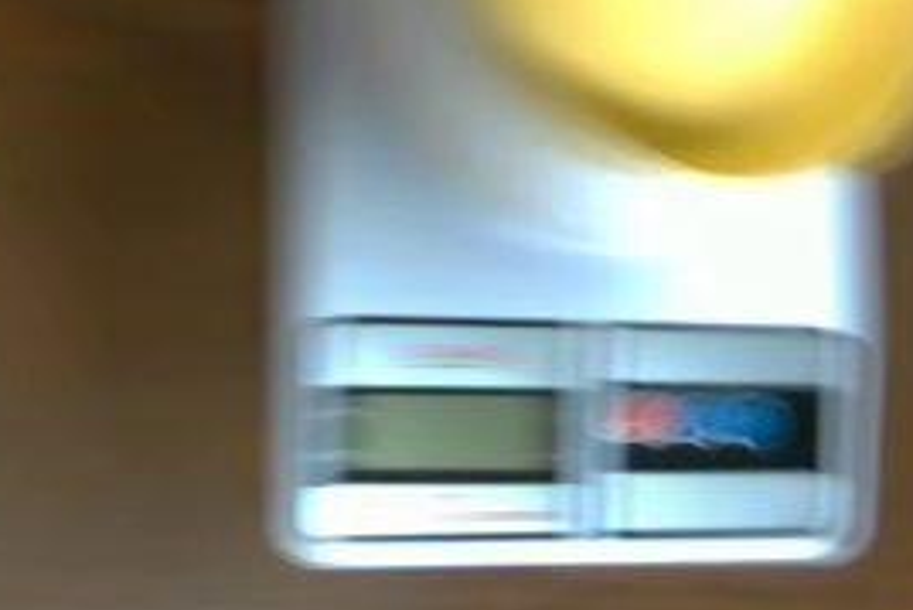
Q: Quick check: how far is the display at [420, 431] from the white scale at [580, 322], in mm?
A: 49 mm
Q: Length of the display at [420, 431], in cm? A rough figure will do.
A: 5 cm
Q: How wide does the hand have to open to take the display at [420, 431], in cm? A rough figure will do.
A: 2 cm
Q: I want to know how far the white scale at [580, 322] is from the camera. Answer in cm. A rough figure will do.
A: 28 cm
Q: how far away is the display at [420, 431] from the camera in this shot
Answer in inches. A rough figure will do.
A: 11 in
